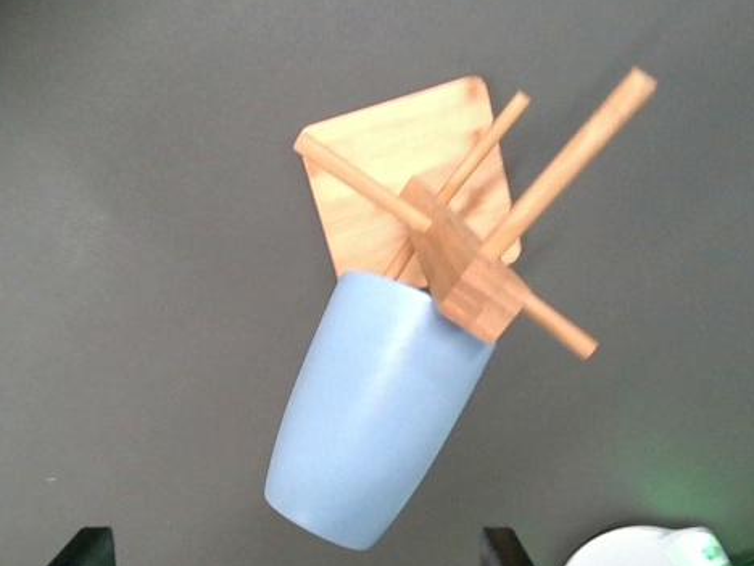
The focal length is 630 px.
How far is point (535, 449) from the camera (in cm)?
61.2
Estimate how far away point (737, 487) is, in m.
0.612
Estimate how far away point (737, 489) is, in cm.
61.3
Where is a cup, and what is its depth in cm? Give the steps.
Position in the image: (389, 376)
Opposite edges: (309, 529), (427, 294)
Apparent size = sqrt((427 - 309)**2 + (529 - 294)**2) = 263 px
Actual size ~ 10.8 cm
Distance = focal length * actual size / apparent size = 630 * 10.8 / 263 = 25.9 cm
